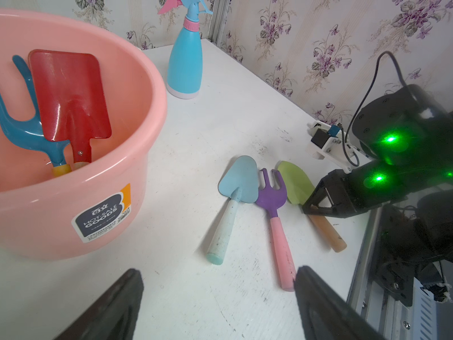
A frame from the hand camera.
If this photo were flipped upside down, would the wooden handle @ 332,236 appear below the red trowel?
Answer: No
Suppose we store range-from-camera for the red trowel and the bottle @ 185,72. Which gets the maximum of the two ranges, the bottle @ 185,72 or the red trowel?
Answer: The bottle
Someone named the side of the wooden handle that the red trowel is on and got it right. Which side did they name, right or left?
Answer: Left
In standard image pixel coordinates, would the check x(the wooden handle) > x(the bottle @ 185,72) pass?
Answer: Yes
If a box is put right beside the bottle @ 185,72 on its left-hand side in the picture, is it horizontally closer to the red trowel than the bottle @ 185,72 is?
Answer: Yes
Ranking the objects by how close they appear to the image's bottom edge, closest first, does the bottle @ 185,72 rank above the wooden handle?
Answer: No
